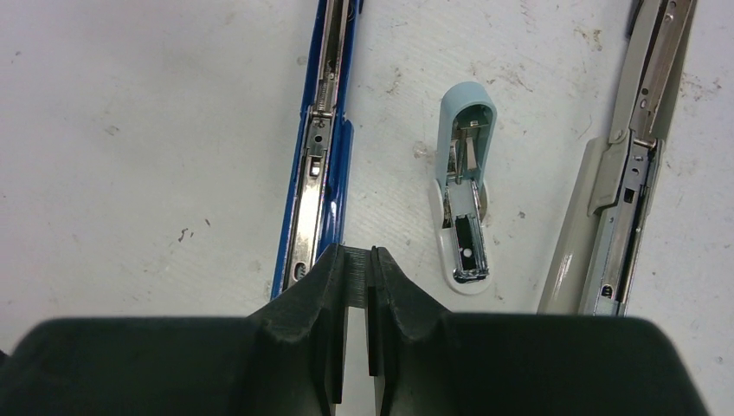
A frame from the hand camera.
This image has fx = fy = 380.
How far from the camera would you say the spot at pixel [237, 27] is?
About 245 millimeters from the camera.
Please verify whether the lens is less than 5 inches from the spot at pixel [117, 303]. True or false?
false
